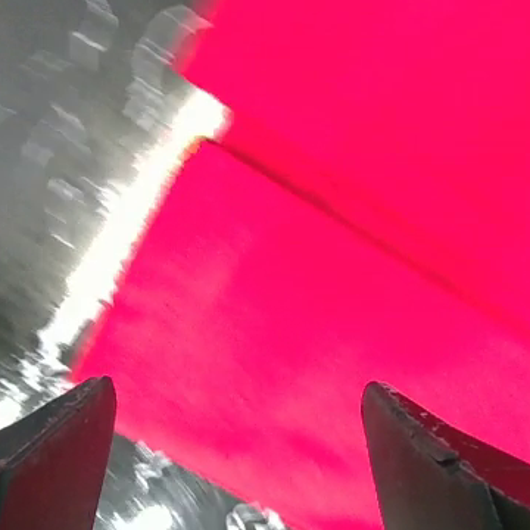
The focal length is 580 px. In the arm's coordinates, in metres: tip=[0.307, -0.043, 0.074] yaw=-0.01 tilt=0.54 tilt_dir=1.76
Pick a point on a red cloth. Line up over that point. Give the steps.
Red cloth: at (496, 127)
Where the gripper would land: (260, 321)
Offset right in the image ≈ 0.071 m
Offset up in the image ≈ 0.068 m
Image right, in the arm's axes = (cos(yaw), sin(yaw)) = (cos(-0.01), sin(-0.01)) = (1.000, -0.010)
Image up, in the arm's axes = (-sin(yaw), cos(yaw)) = (0.010, 1.000)
Move = offset right * image right + offset up * image up = 0.071 * (1.000, -0.010) + 0.068 * (0.010, 1.000) = (0.072, 0.067) m
Goal = tip + move = (0.307, -0.043) + (0.072, 0.067) = (0.379, 0.024) m
Length of the move = sqrt(0.072^2 + 0.067^2) = 0.098 m
Lined up before moving (within 0.02 m)? 0.098 >= 0.02, so no
